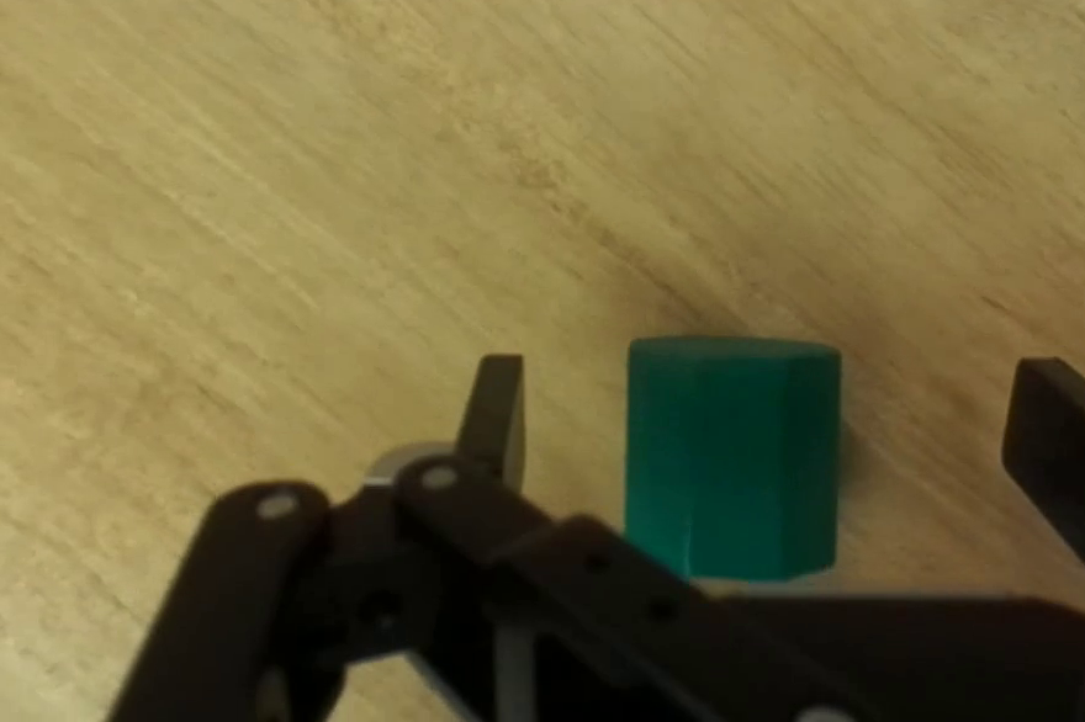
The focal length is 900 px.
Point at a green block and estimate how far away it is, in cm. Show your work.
Pixel: (731, 463)
Edges: (625, 456), (840, 461)
Apparent size = √((840 − 625)² + (461 − 456)²) = 215 px
Physical size ≈ 3.6 cm
Distance = focal length × physical size / apparent size = 900 × 3.6 / 215 = 15.1 cm
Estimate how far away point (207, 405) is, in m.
0.19
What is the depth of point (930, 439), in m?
0.18
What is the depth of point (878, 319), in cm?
18.1
